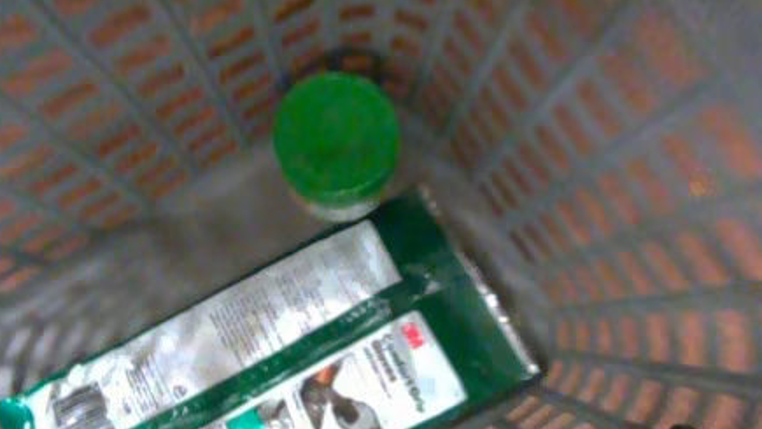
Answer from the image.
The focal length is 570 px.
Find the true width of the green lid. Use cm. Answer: ~6.8 cm
